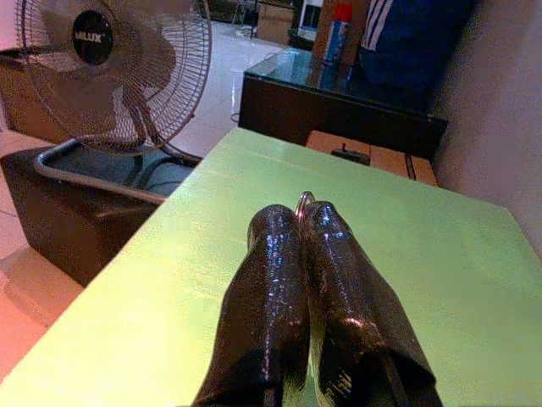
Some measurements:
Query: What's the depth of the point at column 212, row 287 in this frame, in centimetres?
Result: 30.0
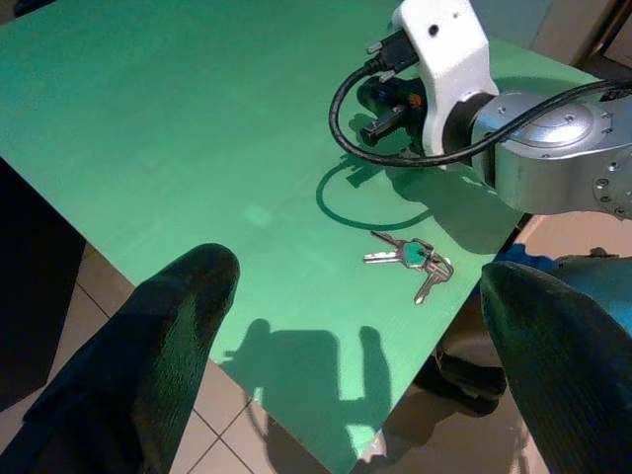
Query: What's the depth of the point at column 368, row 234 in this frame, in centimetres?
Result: 31.9
